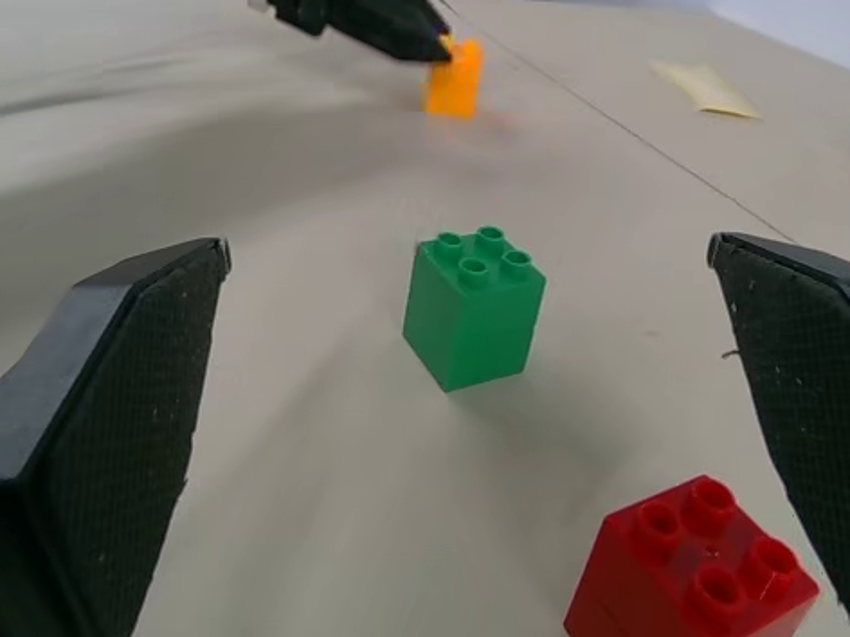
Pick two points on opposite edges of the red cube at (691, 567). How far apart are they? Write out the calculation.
Physical size ≈ 4.2 cm
Edges: (586, 567), (800, 567)
Size in pixels = 800 - 586 = 214 px
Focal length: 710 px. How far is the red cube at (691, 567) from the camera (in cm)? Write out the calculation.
Distance = focal length · physical size / size in pixels = 710 · 4.2 / 214 = 13.9 cm
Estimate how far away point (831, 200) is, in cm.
41.5
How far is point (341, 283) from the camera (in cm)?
27.0
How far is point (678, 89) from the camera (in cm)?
58.5
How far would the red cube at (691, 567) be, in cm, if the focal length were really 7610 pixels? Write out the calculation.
Distance = focal length · physical size / size in pixels = 7610 · 4.2 / 214 = 149.4 cm
